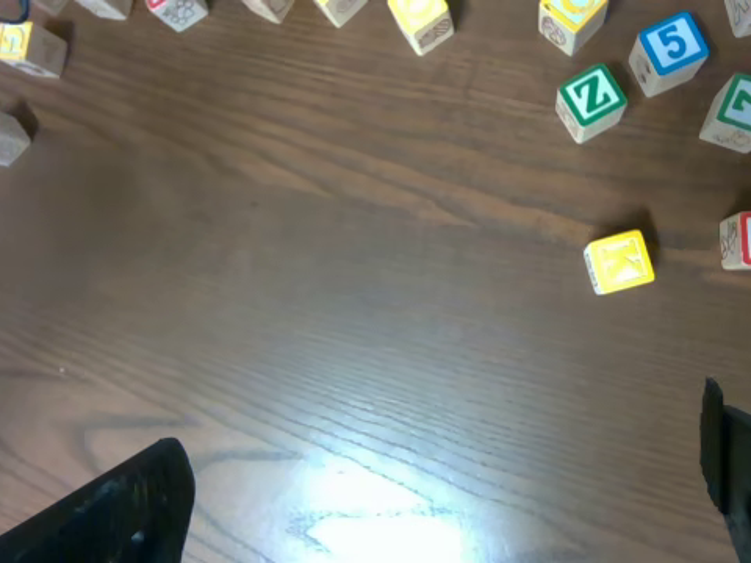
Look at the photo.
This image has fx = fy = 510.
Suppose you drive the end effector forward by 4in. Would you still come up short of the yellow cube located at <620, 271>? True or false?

true

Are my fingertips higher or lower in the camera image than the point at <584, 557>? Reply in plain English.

In the camera image, the fingertips appear higher than the point at <584, 557>.

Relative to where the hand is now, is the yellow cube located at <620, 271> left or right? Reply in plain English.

Aligning the TCP with the yellow cube located at <620, 271> requires a shift to the right.

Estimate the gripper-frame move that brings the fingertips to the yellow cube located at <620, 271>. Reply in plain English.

In the end effector's own frame, reaching the yellow cube located at <620, 271> takes a move of 4.2in right, 1.7in down and 7.6in forward.

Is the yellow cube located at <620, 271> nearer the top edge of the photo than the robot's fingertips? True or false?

True.

